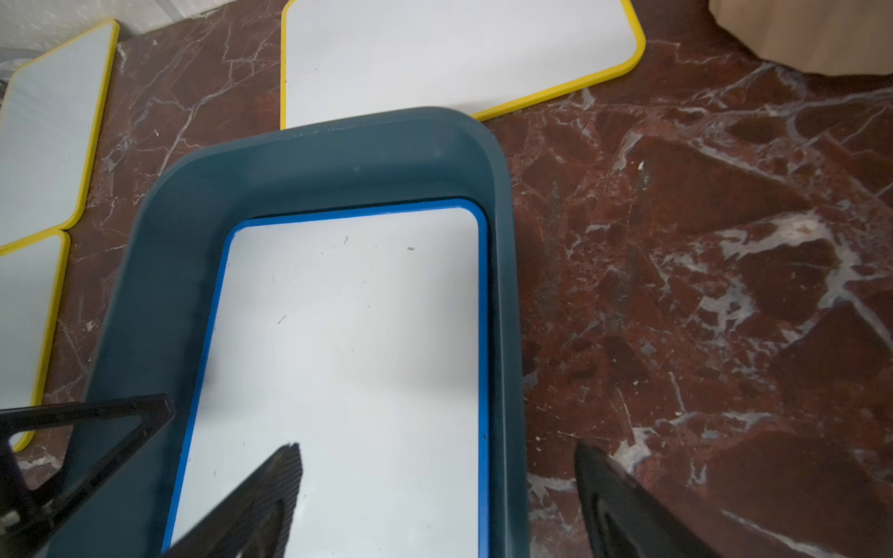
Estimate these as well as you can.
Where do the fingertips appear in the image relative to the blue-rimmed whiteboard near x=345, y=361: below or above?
Below.
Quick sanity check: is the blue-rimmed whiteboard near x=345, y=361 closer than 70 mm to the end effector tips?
No.
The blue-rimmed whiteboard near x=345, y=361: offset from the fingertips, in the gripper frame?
Left 60 mm, down 48 mm and forward 98 mm.
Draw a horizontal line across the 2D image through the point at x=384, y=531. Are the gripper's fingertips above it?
Yes.
